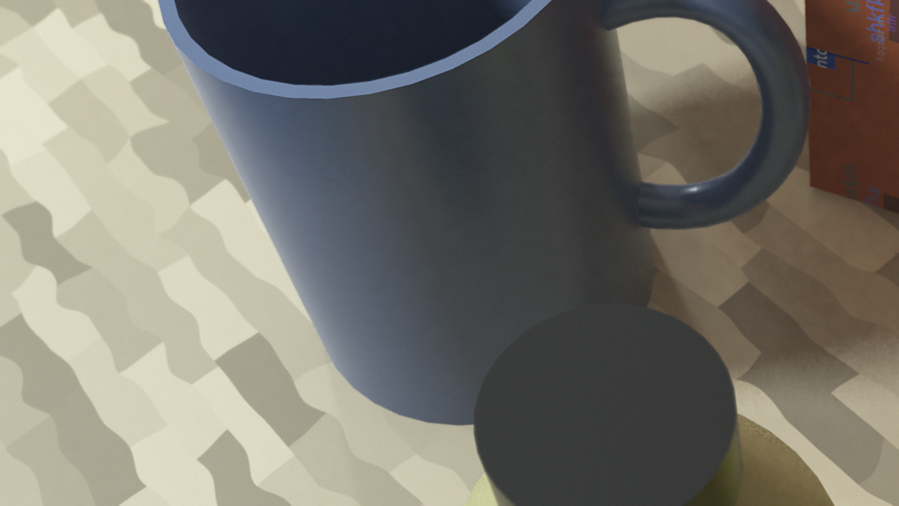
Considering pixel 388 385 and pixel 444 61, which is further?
pixel 388 385

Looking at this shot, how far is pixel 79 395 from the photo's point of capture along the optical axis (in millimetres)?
354

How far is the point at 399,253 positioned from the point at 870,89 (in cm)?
11.0

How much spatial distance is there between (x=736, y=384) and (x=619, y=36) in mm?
115

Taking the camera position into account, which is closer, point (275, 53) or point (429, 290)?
point (429, 290)

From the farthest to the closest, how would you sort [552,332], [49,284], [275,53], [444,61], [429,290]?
[49,284]
[275,53]
[429,290]
[444,61]
[552,332]

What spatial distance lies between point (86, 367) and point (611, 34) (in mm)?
162

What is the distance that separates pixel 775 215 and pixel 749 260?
1.4cm

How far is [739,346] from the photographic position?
1.058 feet

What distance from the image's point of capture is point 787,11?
383mm

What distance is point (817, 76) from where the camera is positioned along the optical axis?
31.4 centimetres

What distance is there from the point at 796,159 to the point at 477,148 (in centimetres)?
7.7

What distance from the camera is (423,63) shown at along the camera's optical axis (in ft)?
1.136

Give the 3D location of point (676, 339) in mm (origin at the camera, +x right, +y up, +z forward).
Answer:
(26, -10, 168)

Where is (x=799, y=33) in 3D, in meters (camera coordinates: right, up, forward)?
(0.091, 0.057, 0.377)

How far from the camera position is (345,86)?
0.802 feet

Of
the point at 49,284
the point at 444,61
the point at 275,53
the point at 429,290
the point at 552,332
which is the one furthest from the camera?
the point at 49,284

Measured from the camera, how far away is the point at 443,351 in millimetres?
302

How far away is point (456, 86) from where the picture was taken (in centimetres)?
24.4

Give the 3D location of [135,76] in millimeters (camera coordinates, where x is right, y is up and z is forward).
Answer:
(-92, 51, 422)

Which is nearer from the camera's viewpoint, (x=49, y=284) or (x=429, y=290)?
(x=429, y=290)

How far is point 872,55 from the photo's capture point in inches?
11.81

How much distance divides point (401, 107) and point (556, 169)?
0.040 m
